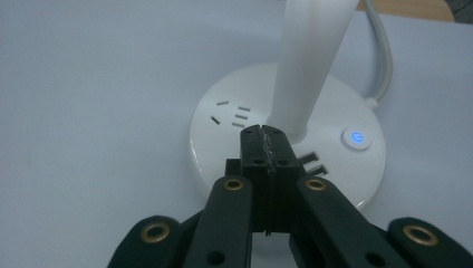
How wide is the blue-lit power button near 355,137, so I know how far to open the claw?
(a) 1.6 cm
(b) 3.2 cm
(a) 1.6 cm

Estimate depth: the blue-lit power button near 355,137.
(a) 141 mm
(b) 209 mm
(a) 141 mm

